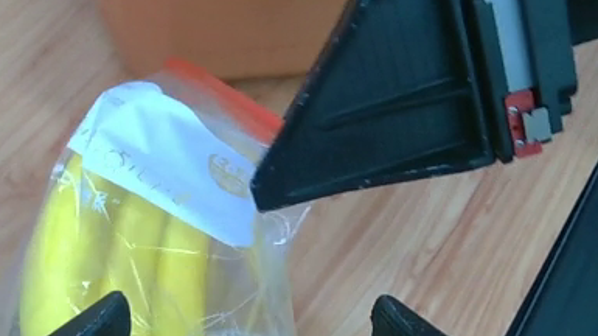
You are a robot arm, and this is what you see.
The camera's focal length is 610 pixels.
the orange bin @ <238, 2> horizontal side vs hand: left
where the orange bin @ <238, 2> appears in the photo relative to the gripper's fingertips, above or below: above
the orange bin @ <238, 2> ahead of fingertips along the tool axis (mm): 299
